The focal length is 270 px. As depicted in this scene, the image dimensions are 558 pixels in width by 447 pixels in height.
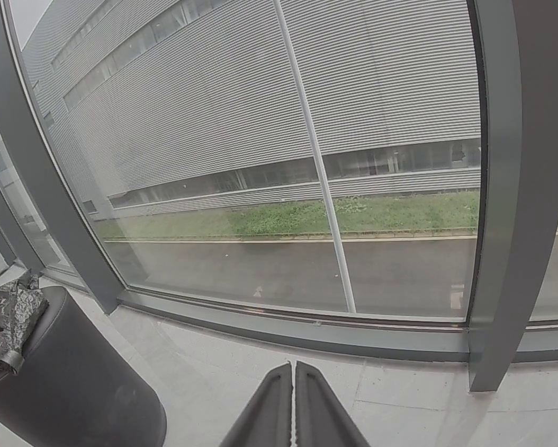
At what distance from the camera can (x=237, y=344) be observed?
0.846m

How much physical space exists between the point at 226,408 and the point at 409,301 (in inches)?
22.02

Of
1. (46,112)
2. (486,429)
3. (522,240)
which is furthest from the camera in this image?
(46,112)

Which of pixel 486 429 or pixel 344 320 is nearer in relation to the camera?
pixel 486 429

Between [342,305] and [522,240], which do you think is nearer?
[522,240]

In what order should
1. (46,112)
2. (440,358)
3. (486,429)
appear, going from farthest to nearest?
(46,112)
(440,358)
(486,429)

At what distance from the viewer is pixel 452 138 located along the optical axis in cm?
41.8

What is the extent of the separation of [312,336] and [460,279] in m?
0.422

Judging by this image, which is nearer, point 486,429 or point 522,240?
point 522,240

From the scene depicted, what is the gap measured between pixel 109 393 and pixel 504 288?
77.7 centimetres

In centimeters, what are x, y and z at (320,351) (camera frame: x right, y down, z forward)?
(11.7, 36.6, 74.1)

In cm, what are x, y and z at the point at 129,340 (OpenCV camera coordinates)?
(-60.3, 47.0, 98.1)

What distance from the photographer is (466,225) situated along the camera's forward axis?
19.11 inches

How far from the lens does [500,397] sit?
440 millimetres

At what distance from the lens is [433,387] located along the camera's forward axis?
53.7cm

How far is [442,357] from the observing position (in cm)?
57.5

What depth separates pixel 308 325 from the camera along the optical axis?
2.558 ft

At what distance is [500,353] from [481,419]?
0.171m

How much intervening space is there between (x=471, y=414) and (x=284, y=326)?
55.1 centimetres

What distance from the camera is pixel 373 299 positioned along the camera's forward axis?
2.284 ft

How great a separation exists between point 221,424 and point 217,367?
195 mm

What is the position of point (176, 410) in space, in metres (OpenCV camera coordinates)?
(-0.296, 0.531, 0.670)

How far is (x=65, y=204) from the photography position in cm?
97.4
